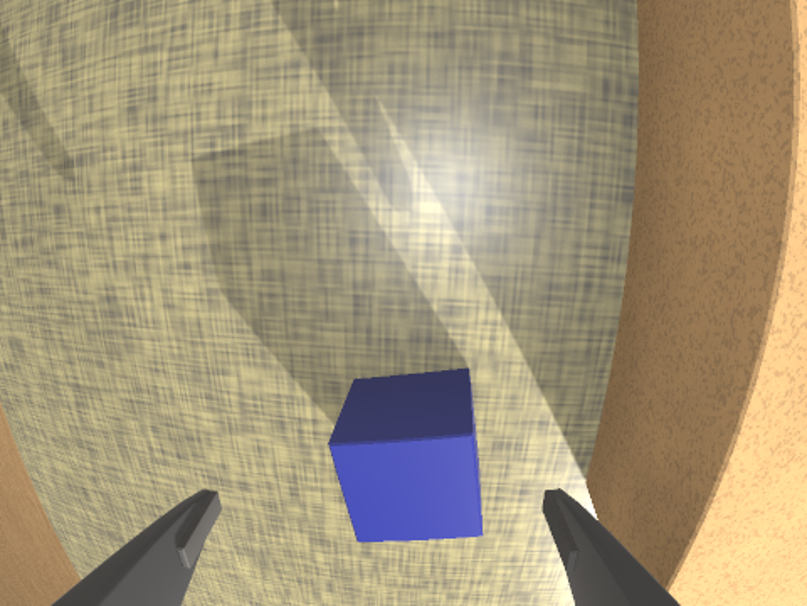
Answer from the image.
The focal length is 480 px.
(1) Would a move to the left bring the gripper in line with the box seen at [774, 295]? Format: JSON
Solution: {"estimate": false}
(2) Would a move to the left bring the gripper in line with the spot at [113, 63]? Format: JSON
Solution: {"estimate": true}
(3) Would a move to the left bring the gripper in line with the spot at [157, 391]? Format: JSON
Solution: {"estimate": true}
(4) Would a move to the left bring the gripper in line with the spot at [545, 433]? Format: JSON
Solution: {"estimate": false}
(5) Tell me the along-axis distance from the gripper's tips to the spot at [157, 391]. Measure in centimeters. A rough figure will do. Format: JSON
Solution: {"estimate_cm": 5}
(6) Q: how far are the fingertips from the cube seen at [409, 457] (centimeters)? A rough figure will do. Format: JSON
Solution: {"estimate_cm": 2}
